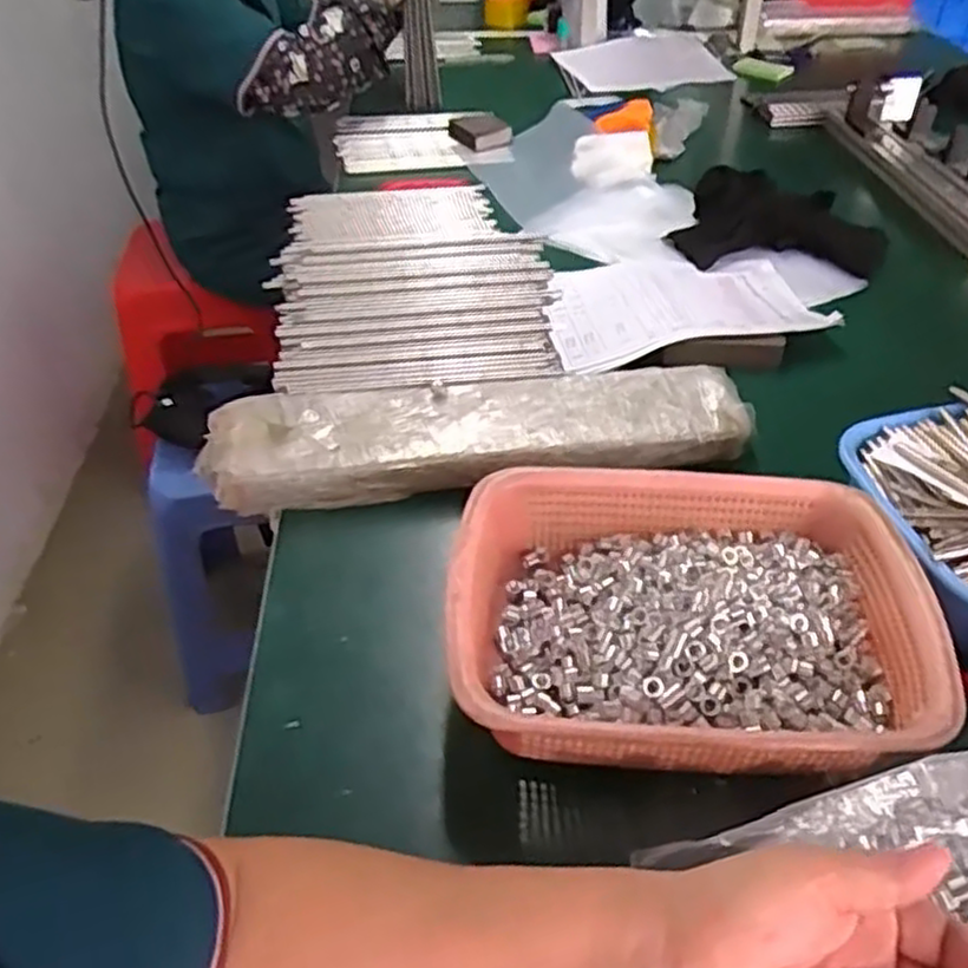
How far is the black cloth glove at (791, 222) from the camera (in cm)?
105.0
